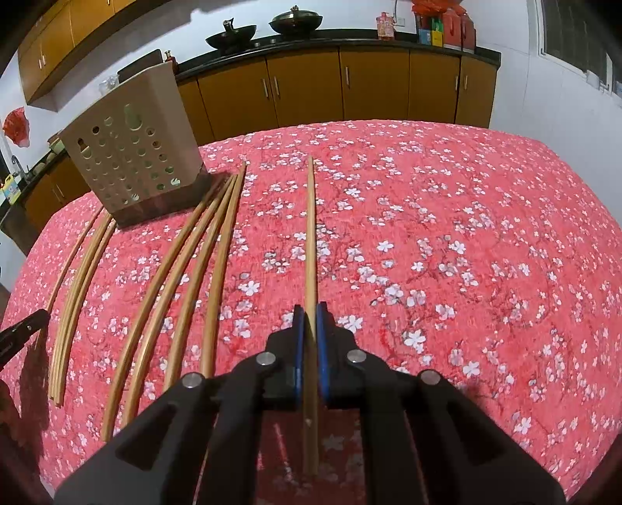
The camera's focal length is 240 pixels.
please estimate depth for the holder at pixel [131, 151]
Answer in a sentence.

The distance from the camera to the holder at pixel [131, 151] is 15.4 centimeters.

please estimate depth for the point at [404, 58]
Answer in a sentence.

The distance from the camera to the point at [404, 58] is 91.4 centimeters.

please estimate depth for the point at [248, 63]
Answer in a sentence.

The distance from the camera to the point at [248, 63] is 88.8 centimeters.

please estimate depth for the point at [146, 121]
Answer in a sentence.

The distance from the camera to the point at [146, 121] is 13.8 centimeters.

please estimate depth for the point at [257, 146]
Answer in a sentence.

The distance from the camera to the point at [257, 146] is 28.0 centimeters.

please estimate depth for the point at [460, 282]
Answer in a sentence.

The distance from the camera to the point at [460, 282] is 12.9 centimeters.

Can you tell how far the point at [166, 199] is from the camera? Answer in a sentence.

Seen from the camera, the point at [166, 199] lies at a depth of 20.3 centimeters.

